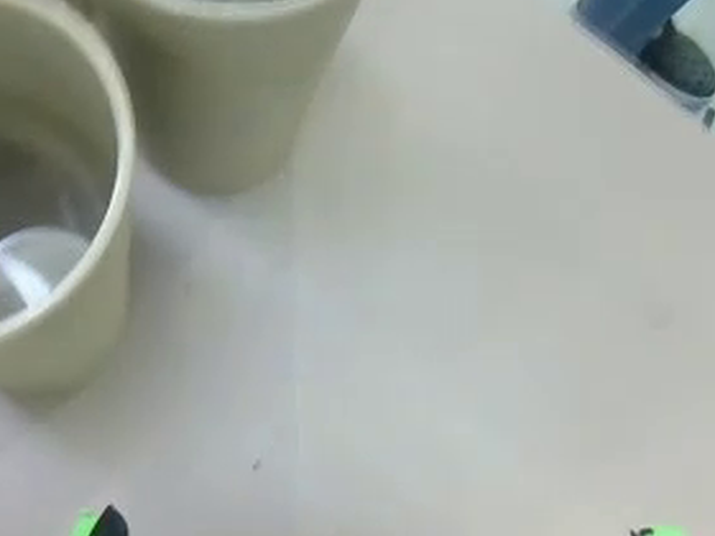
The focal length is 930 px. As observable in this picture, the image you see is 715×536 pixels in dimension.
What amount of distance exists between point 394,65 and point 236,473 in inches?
7.32

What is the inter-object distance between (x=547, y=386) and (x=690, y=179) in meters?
0.124

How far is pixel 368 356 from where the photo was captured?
1.178ft

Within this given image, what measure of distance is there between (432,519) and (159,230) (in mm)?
157

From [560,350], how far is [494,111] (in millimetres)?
108

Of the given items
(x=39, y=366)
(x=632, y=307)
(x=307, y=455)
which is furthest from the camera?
(x=632, y=307)

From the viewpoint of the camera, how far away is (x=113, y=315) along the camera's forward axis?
27.6 cm

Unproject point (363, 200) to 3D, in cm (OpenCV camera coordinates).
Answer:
(0.3, -2.8, 37.4)

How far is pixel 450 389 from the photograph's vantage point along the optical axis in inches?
14.25

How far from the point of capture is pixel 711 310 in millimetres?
392

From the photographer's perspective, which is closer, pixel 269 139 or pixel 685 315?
pixel 269 139

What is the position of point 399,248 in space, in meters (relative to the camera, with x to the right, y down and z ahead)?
(0.017, -0.008, 0.372)

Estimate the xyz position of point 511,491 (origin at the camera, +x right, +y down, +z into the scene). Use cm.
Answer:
(6.2, 9.0, 35.6)

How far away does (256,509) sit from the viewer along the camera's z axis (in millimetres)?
337

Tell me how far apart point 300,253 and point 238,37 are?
0.516 feet

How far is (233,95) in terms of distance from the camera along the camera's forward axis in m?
0.255

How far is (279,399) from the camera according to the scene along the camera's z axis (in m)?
0.349

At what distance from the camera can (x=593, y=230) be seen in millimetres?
390

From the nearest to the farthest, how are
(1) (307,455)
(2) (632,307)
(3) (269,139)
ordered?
(3) (269,139) < (1) (307,455) < (2) (632,307)

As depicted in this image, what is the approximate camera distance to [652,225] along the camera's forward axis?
39.6cm

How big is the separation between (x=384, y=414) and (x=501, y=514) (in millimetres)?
63

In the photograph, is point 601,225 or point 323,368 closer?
point 323,368

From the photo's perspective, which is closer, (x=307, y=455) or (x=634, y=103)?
(x=307, y=455)
